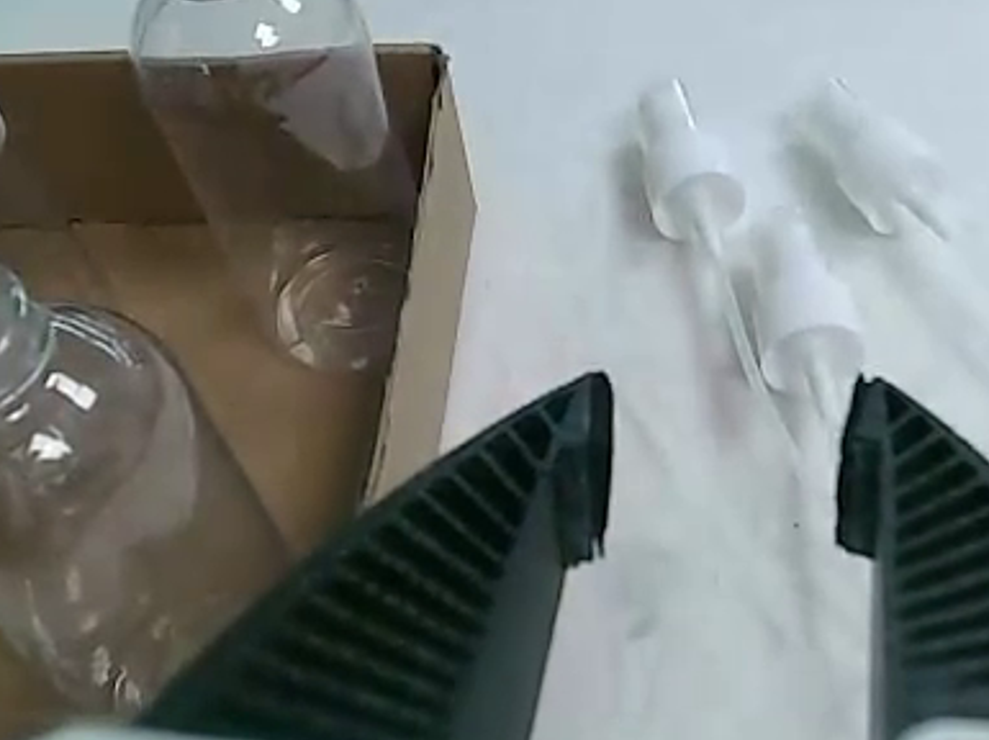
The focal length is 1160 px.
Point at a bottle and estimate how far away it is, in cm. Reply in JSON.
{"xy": [253, 52], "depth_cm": 20.3}
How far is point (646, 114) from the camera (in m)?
0.31
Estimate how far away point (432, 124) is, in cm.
24.8
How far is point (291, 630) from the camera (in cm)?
9.2
